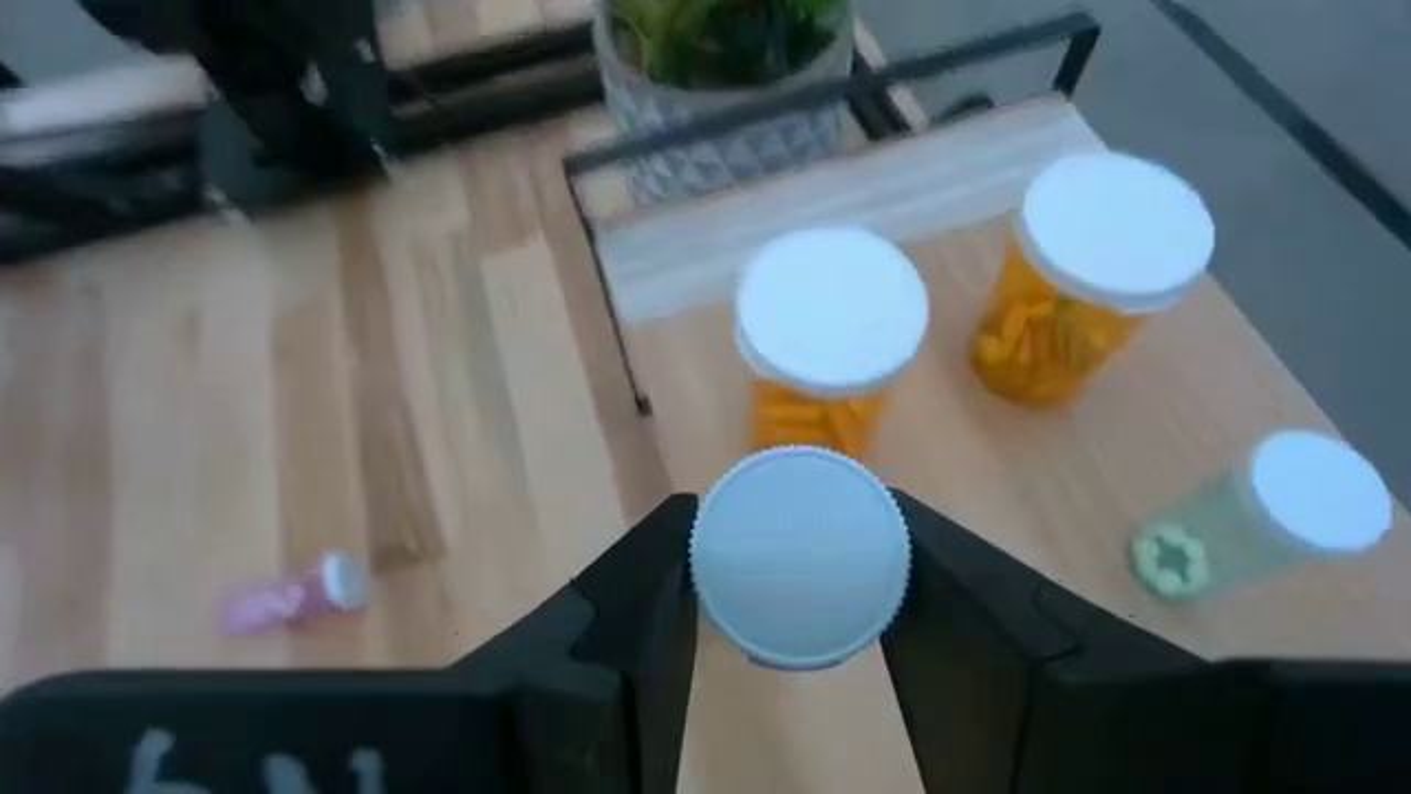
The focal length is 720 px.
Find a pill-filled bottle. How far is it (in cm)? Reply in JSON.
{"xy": [1114, 228], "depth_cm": 16.8}
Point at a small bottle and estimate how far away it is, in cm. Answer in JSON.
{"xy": [1286, 510], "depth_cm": 14.2}
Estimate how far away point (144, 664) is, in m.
0.345
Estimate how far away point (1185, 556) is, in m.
0.182
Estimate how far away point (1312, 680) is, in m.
0.036
